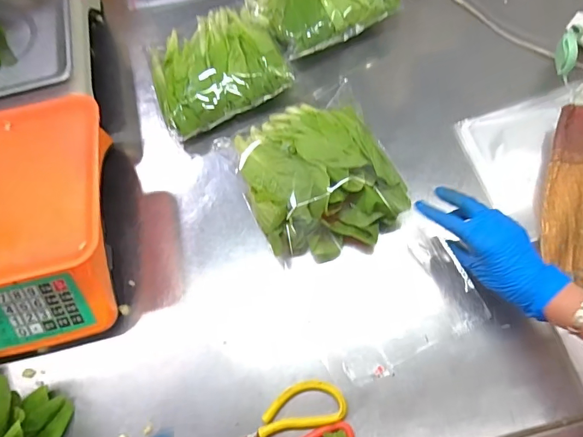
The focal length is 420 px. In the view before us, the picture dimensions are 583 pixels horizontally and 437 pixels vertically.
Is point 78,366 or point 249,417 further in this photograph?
point 78,366

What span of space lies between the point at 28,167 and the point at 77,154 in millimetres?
62

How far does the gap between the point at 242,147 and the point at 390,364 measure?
1.152 feet

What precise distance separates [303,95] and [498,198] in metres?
0.349

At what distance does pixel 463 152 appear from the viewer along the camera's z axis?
580 mm

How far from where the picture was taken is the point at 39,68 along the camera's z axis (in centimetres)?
63.0

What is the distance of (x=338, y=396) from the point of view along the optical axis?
472 millimetres

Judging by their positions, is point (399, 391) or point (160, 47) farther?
point (160, 47)

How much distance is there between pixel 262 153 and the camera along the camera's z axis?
55.2 cm

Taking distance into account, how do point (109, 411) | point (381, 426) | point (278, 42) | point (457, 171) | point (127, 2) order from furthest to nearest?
point (127, 2) → point (278, 42) → point (457, 171) → point (109, 411) → point (381, 426)

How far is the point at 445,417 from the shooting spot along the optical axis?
45.2 cm

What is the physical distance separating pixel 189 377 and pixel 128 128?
1.420 ft

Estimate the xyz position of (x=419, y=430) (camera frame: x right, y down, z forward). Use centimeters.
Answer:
(14.2, 23.4, 45.0)

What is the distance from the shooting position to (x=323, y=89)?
71.8 cm

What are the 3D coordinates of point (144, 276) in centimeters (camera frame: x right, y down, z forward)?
(-19.6, 7.8, 57.6)

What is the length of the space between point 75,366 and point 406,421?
406 mm

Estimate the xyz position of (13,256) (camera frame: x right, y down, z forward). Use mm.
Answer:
(-308, 42, 487)

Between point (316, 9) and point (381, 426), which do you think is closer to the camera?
point (381, 426)

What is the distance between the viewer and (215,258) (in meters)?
0.570

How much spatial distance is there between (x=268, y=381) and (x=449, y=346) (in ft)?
0.721

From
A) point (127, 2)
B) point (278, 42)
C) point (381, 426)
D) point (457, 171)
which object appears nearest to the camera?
point (381, 426)

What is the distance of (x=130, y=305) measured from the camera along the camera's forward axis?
559mm

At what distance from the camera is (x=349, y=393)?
0.475 m
